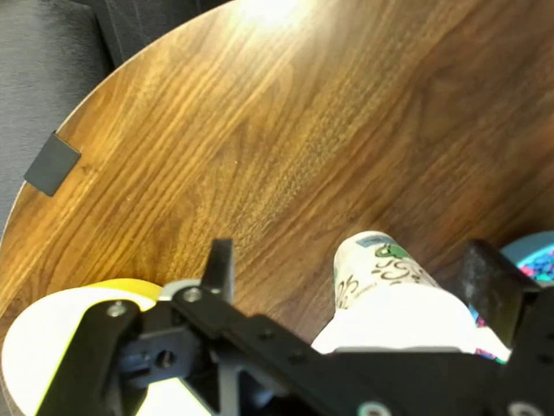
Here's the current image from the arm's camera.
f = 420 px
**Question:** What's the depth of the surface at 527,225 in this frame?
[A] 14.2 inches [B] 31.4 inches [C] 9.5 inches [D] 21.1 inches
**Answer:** A

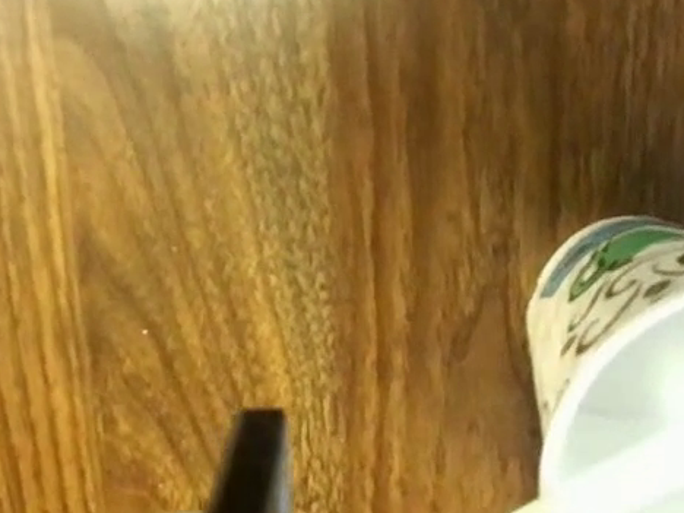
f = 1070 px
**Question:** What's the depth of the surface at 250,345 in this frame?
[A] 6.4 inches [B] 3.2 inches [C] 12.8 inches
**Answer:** C

